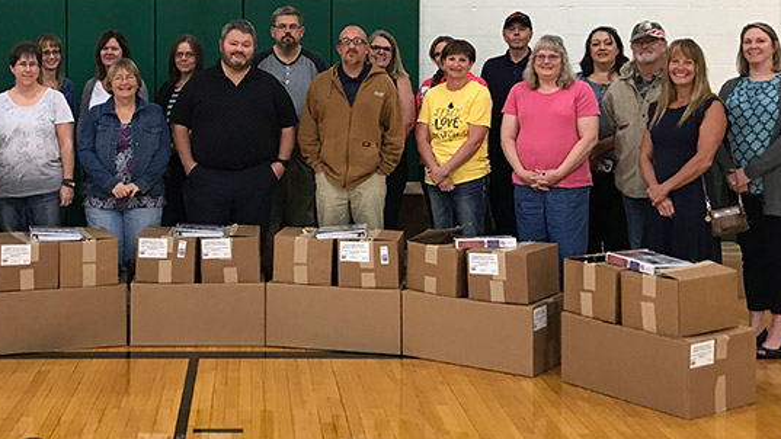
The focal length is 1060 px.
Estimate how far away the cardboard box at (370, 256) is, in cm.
500.0
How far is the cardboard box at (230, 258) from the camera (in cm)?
515.6
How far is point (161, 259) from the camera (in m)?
5.148
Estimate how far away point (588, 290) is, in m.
4.414
